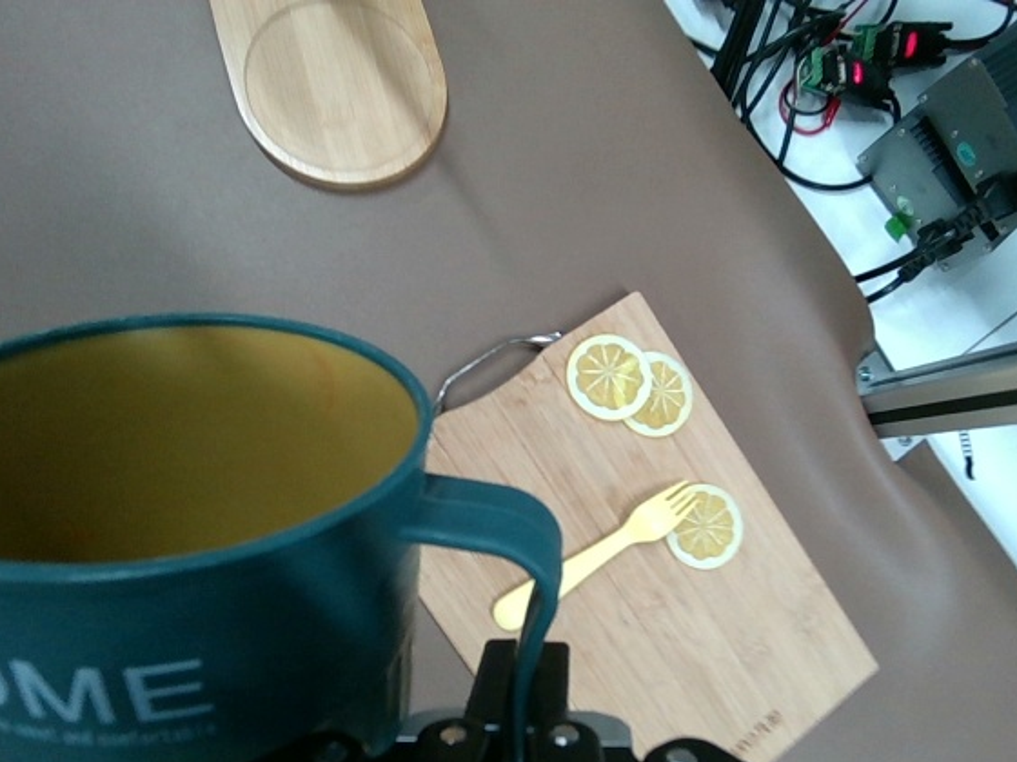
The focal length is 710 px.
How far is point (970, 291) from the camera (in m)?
0.593
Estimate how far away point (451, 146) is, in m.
0.489
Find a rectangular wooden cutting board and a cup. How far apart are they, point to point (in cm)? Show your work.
Rectangular wooden cutting board: at (736, 654), depth: about 49.4 cm
Cup: at (211, 499), depth: about 15.9 cm
Gap across the image: about 24.0 cm
Depth gap = 49.4 - 15.9 = 33.5 cm
Total distance = sqrt(gap across the image^2 + depth gap^2) = sqrt(24.0^2 + 33.5^2) = 41.2 cm
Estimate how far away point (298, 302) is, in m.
0.458
